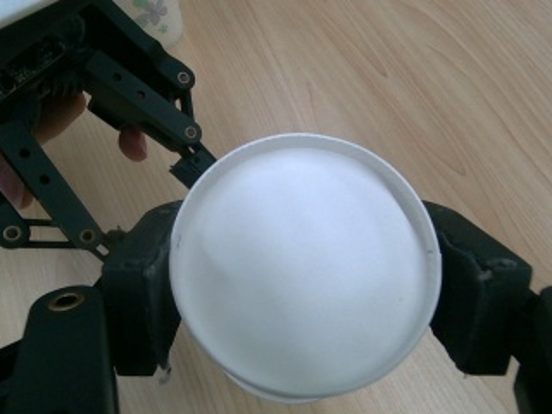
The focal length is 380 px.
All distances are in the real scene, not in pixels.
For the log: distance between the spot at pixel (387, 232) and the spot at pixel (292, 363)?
Just about 3.3 centimetres.

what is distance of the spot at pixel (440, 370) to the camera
It's 23.3 centimetres away.

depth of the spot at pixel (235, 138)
Roughly 28.8 centimetres from the viewpoint.

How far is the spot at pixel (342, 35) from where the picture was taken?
Depth: 31.6 centimetres.

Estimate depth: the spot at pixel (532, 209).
Approximately 26.4 centimetres.

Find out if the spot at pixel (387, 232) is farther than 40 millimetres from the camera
Yes.

